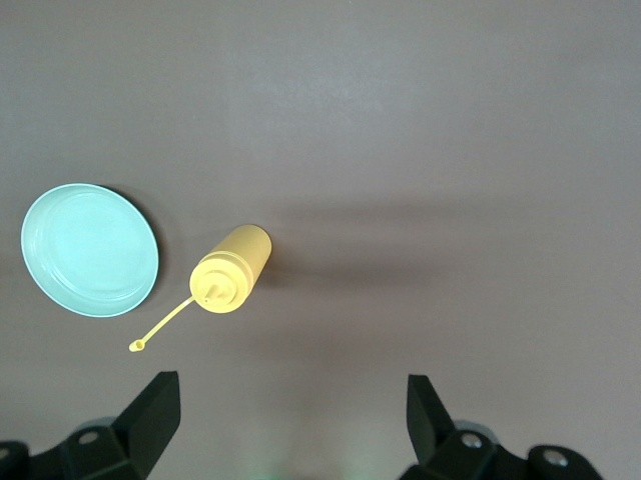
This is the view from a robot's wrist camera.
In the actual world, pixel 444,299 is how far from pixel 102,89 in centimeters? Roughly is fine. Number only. 56
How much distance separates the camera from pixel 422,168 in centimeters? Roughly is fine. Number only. 52
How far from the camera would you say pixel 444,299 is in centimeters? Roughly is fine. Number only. 57
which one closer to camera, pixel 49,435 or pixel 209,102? pixel 209,102
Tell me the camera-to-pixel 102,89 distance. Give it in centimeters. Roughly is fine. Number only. 51
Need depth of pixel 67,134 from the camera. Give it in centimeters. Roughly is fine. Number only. 53
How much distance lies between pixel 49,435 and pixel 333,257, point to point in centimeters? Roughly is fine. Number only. 59
